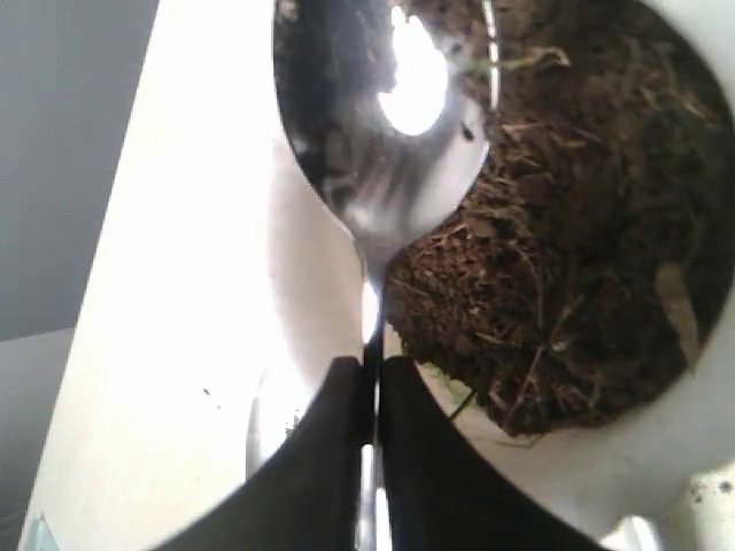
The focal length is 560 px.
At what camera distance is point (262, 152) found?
269 mm

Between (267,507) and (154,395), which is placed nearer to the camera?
(267,507)

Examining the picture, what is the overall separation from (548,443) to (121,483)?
1.058 ft

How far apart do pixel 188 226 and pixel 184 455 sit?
13.5cm

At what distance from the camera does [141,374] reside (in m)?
0.361

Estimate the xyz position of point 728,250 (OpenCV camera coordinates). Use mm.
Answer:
(93, 0, 147)

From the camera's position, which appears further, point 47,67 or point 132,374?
point 47,67

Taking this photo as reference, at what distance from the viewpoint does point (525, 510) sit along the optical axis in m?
0.066

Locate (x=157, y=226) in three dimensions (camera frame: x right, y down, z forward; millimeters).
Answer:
(-123, -14, 336)

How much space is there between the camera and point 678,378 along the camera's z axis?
0.157 metres

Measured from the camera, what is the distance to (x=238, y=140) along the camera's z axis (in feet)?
0.920

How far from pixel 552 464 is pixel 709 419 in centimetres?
4.8

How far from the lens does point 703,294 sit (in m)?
0.151

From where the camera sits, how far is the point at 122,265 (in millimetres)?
369

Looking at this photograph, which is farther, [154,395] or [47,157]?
[47,157]

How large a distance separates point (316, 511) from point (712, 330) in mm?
130

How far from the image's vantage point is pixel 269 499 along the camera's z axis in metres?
0.068
